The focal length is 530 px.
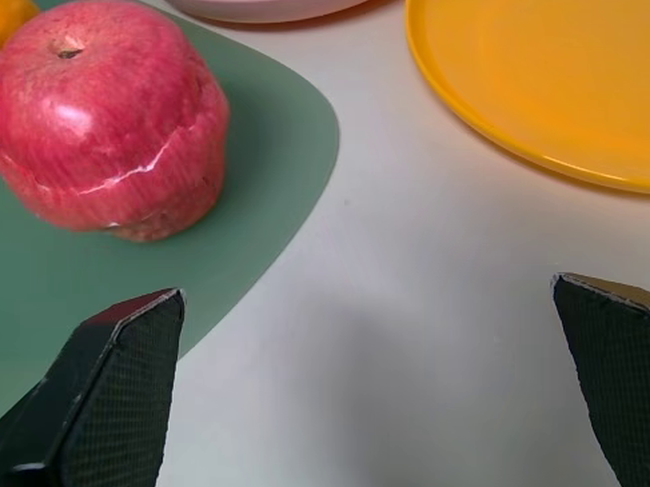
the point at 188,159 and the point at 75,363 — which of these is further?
the point at 188,159

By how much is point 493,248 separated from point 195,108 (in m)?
0.109

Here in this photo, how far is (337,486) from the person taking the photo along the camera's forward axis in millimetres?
146

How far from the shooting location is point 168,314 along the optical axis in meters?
0.091

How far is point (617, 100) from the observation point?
21.0cm

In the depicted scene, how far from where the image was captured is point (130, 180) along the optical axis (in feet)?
0.507

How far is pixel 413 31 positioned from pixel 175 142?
128 mm

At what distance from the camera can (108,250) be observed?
20.0 cm

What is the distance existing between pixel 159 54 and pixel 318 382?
11.0 cm

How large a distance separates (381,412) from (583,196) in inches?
4.23

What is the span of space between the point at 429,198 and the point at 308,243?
0.158 feet

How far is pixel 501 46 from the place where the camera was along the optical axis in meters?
0.233

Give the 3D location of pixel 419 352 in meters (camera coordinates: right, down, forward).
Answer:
(0.030, 0.035, 0.166)

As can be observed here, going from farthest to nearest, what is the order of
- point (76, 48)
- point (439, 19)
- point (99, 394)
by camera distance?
point (439, 19) > point (76, 48) > point (99, 394)

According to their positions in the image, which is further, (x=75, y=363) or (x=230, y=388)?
(x=230, y=388)

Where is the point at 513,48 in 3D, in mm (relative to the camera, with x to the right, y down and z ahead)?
(81, -84, 232)

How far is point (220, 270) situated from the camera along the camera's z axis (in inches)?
7.52

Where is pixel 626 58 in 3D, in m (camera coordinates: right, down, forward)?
(0.124, -0.076, 0.222)

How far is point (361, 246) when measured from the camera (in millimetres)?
192

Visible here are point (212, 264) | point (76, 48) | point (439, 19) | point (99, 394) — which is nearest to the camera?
point (99, 394)

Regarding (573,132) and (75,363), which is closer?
(75,363)

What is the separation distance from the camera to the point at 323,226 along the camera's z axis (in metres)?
0.198

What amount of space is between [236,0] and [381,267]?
15.3 cm
